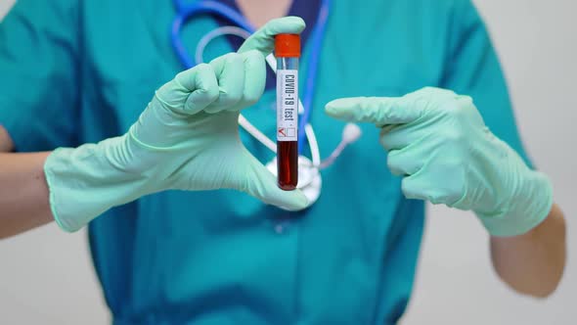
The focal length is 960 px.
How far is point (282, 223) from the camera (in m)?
0.71
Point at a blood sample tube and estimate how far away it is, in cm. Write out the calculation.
Position in the image: (287, 109)
Edge pixels: (287, 34), (287, 189)
Apparent size = 189 − 34 = 155 px
Actual size ≈ 9.8 cm
Depth = focal length × actual size / apparent size = 960 × 9.8 / 155 = 60.7 cm
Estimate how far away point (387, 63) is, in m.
0.73
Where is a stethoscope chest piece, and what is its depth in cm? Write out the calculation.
Position in the image: (304, 178)
Edge pixels: (274, 158), (320, 190)
Apparent size = √((320 − 274)² + (190 − 158)²) = 56 px
Actual size ≈ 4.1 cm
Depth = focal length × actual size / apparent size = 960 × 4.1 / 56 = 70.3 cm
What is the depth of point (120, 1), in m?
0.73
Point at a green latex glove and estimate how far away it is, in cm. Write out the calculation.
Position in the image: (175, 141)
Edge pixels: (52, 211), (302, 27)
Apparent size = √((302 − 52)² + (211 − 27)²) = 310 px
Actual size ≈ 21.0 cm
Depth = focal length × actual size / apparent size = 960 × 21.0 / 310 = 65.0 cm
